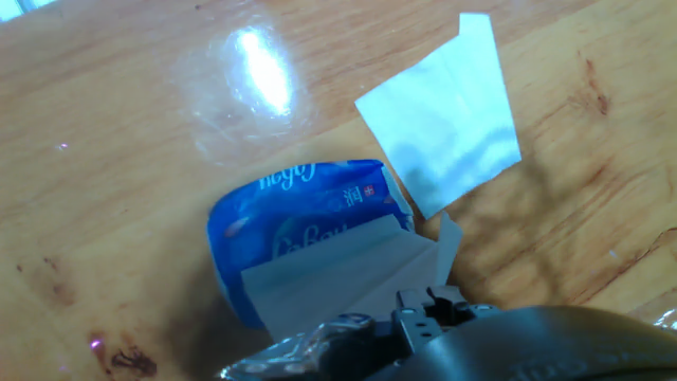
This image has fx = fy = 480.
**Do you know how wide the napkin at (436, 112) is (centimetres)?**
11.6

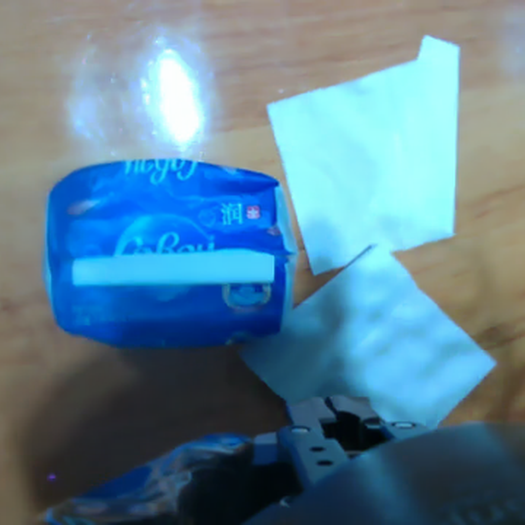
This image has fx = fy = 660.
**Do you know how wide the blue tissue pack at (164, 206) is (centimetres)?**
14.4

